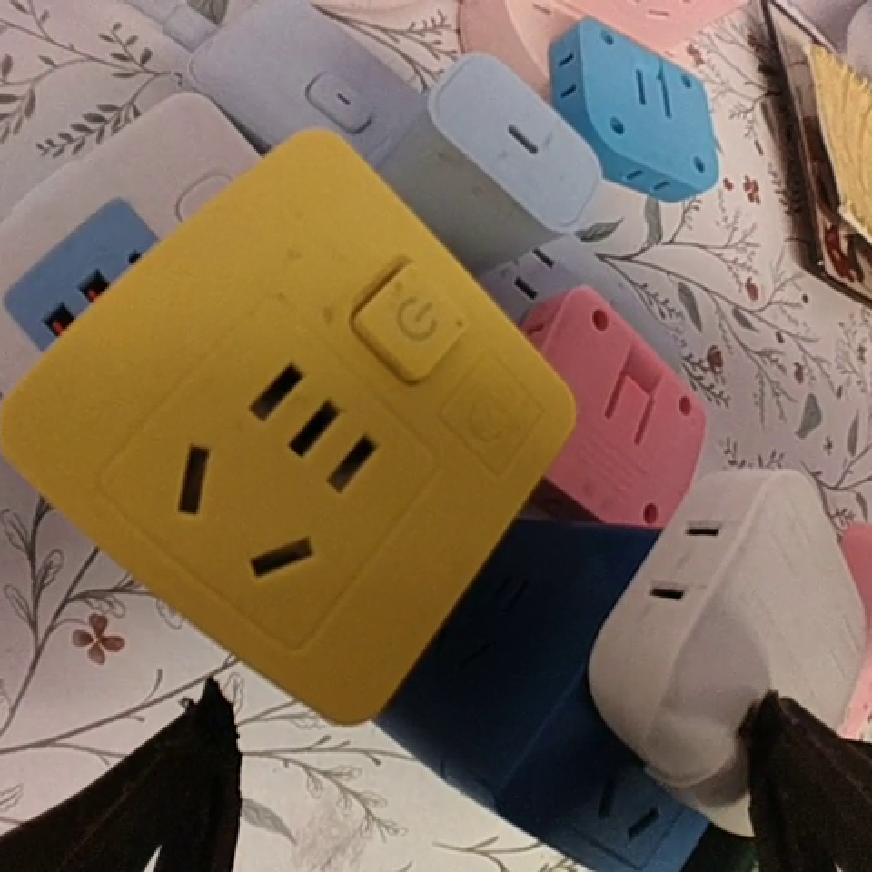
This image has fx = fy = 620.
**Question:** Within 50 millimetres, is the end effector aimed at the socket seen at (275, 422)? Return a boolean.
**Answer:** False

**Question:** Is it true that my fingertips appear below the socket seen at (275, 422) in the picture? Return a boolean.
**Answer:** True

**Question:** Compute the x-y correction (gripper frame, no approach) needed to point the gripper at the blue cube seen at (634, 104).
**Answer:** 45 millimetres to the right, 105 millimetres up

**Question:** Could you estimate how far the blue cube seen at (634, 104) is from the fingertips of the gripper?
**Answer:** Around 182 millimetres

